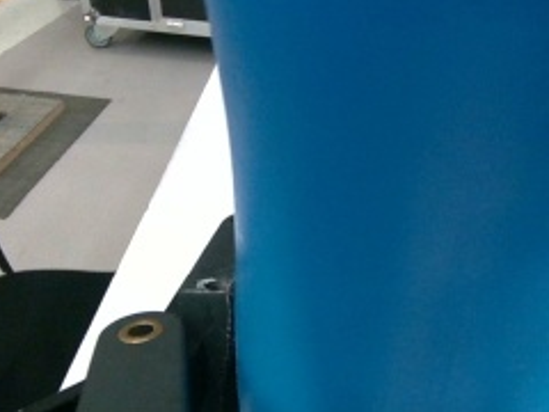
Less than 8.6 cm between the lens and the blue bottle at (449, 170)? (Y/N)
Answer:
Y
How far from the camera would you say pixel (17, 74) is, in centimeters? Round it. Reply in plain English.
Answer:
From where the picture was taken, pixel (17, 74) is about 190 cm away.
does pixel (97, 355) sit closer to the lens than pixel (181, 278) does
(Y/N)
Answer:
Y
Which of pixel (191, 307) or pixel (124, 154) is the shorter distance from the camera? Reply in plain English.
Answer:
Out of pixel (191, 307) and pixel (124, 154), closest to the camera is pixel (191, 307).
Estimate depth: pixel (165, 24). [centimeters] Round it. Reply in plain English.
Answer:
Pixel (165, 24) has a depth from the camera of 205 cm.
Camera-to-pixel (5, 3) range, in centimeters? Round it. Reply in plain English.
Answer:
The depth of pixel (5, 3) is 232 cm.
